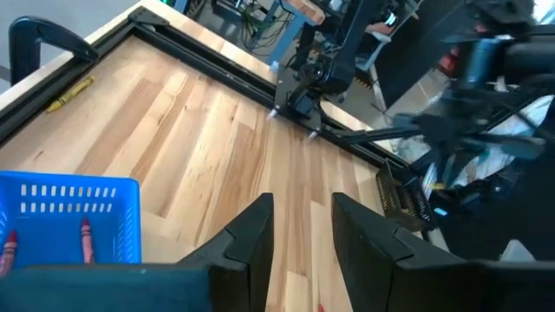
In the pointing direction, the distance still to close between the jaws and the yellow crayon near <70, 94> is 0.280 m.
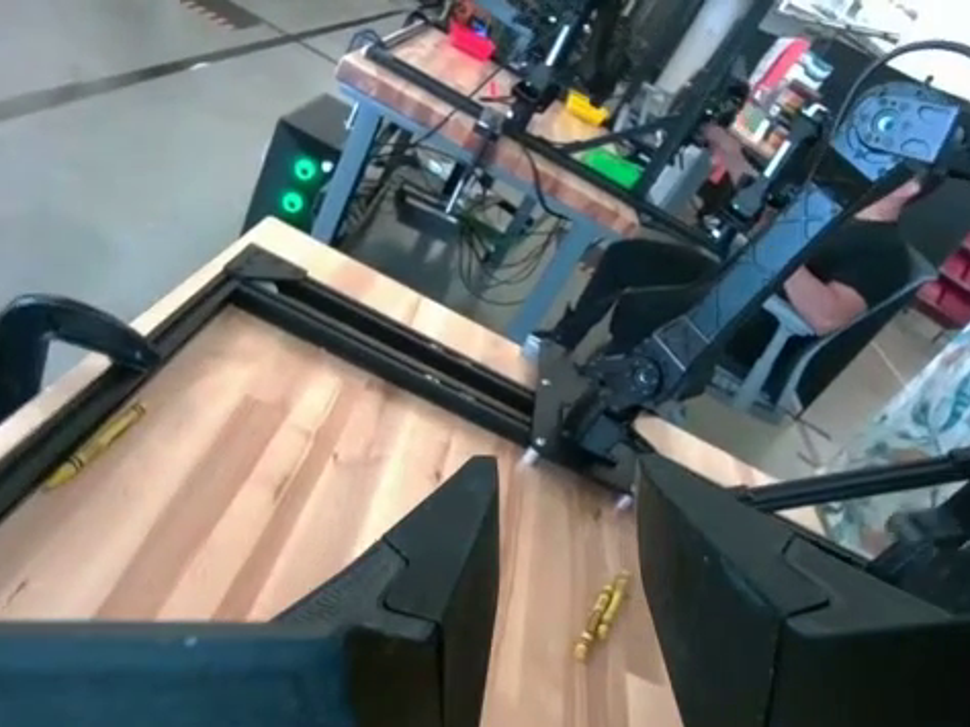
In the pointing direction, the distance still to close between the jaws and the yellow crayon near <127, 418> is 0.309 m.
